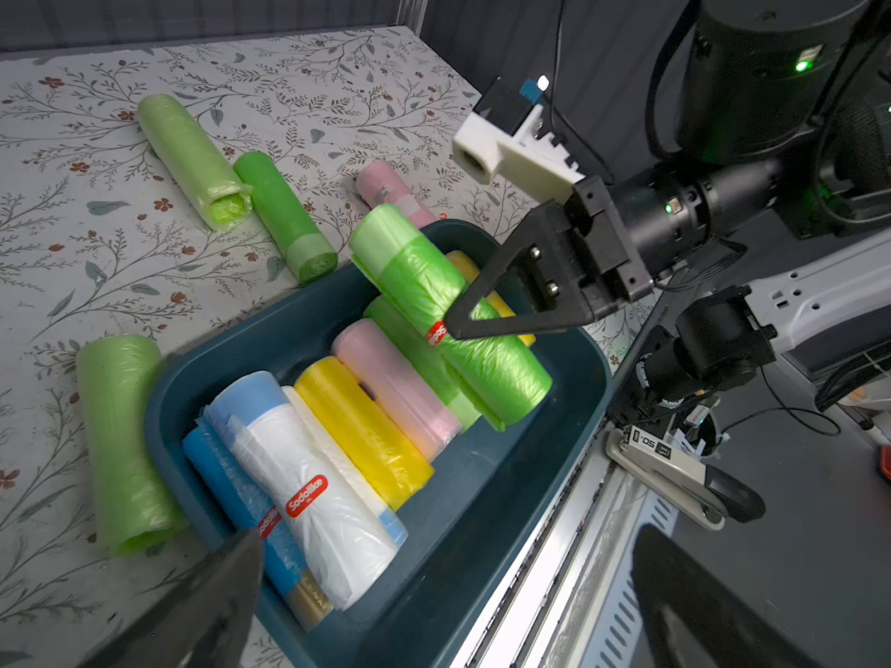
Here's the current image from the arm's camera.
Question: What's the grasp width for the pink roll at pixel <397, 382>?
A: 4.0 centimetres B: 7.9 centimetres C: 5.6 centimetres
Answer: A: 4.0 centimetres

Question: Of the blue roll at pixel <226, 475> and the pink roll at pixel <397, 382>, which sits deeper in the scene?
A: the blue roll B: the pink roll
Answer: B: the pink roll

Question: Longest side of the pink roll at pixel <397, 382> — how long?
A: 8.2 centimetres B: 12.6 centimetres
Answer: B: 12.6 centimetres

